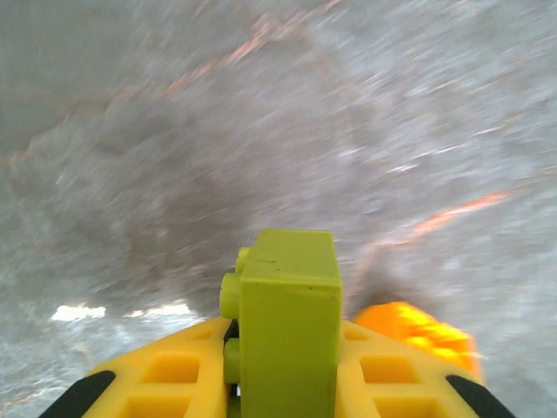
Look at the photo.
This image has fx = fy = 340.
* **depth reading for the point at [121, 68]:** 101 millimeters.
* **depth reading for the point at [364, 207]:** 139 millimeters.
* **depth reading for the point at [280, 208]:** 127 millimeters.
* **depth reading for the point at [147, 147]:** 108 millimeters.
